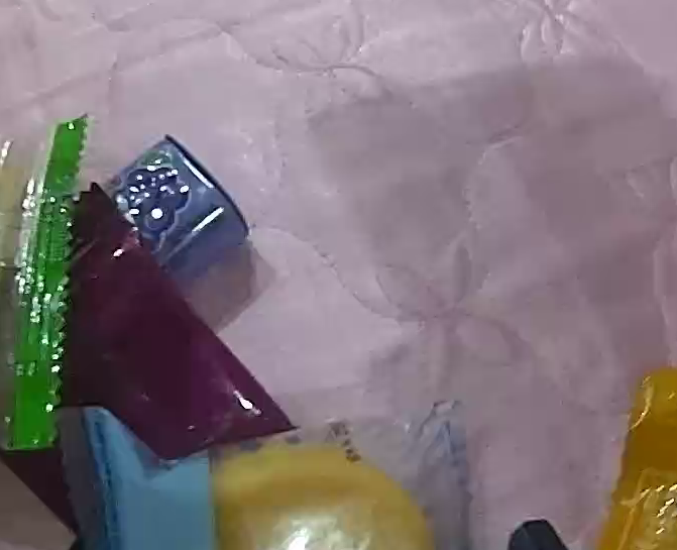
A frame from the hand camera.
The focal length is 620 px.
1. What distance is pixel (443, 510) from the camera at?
0.109 metres.
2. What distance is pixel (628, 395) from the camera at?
0.121 metres.
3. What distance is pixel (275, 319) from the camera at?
0.125 metres.
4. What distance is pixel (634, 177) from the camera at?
0.139 metres.
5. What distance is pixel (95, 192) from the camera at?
0.115 metres.
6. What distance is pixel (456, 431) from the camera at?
0.117 metres.
